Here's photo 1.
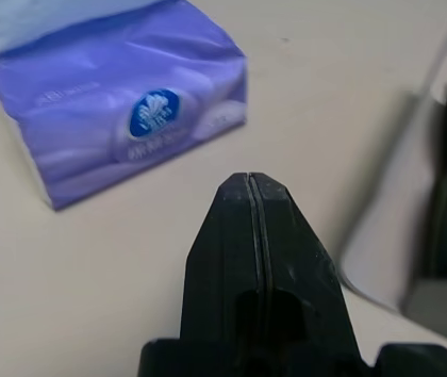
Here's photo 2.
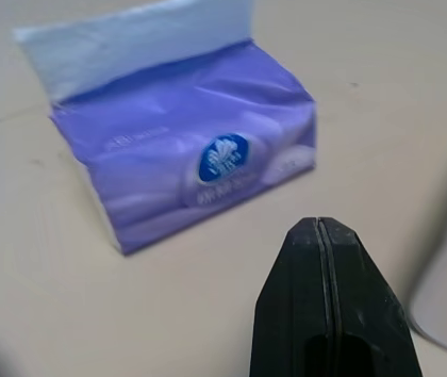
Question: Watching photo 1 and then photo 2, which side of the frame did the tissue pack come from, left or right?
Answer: Left.

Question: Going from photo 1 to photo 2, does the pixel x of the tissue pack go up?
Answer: Yes.

